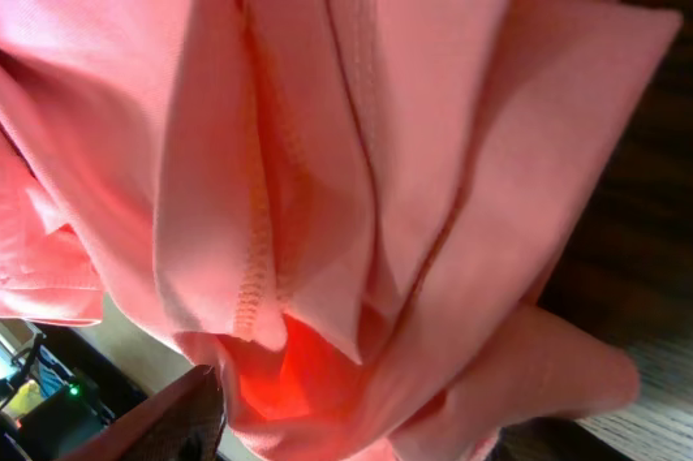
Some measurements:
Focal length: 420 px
the salmon cloth at (305,167) depth value ... 72mm
in-plane offset from the gripper axis to the salmon cloth at (305,167) ... 7mm to the left, 51mm up
